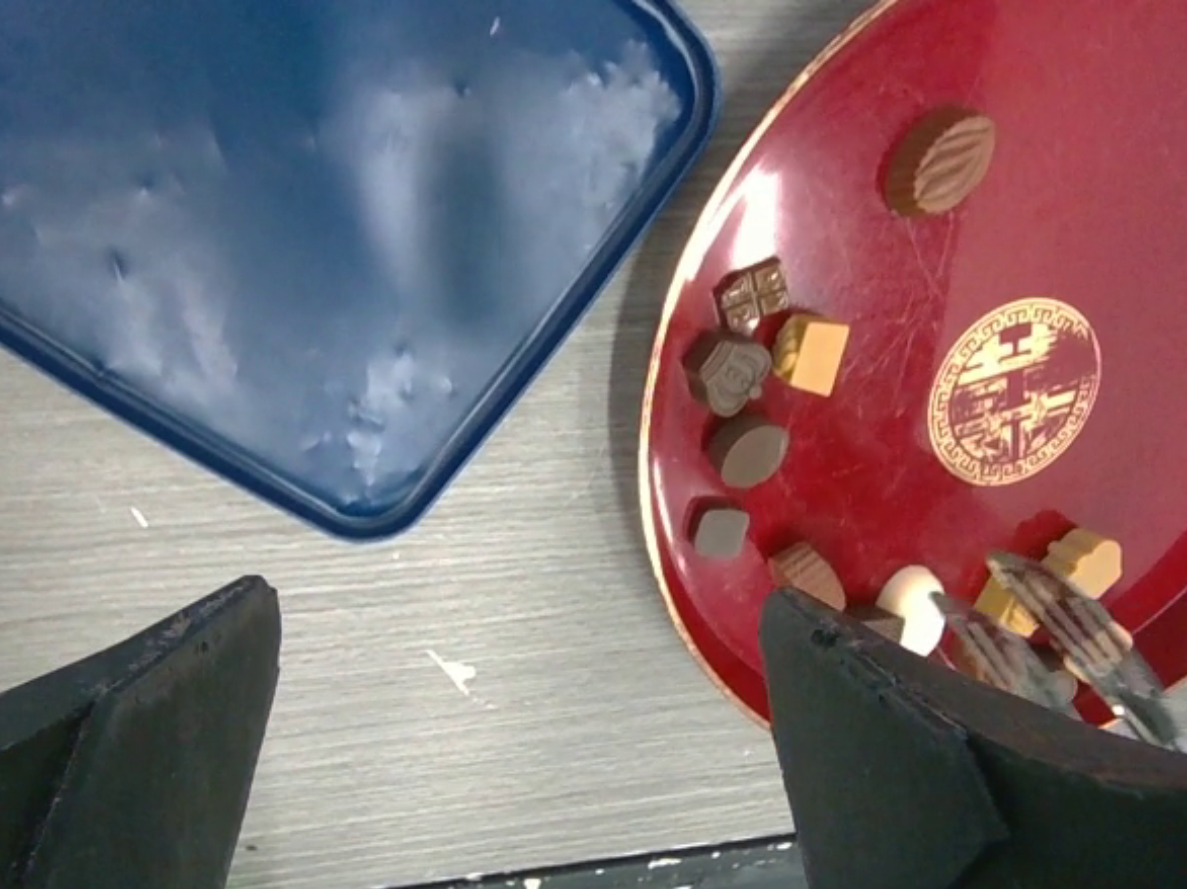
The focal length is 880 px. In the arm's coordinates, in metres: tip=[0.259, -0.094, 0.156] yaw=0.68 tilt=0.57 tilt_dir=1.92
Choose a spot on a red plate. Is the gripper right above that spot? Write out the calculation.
Red plate: pixel (1151, 163)
Where the gripper would land: (429, 403)
Offset right in the image ≈ 0.249 m
Offset up in the image ≈ 0.075 m
Image right, in the arm's axes = (cos(yaw), sin(yaw)) = (cos(0.68), sin(0.68)) = (0.778, 0.629)
Image up, in the arm's axes = (-sin(yaw), cos(yaw)) = (-0.629, 0.778)
Move = offset right × image right + offset up × image up = 0.249 × (0.778, 0.629) + 0.075 × (-0.629, 0.778) = (0.147, 0.215) m
Target = tip + move = (0.259, -0.094) + (0.147, 0.215) = (0.406, 0.121) m
Distance to move = √(0.147² + 0.215²) = 0.260 m
Lined up (within 0.02 m)? 0.260 ≥ 0.02, so no
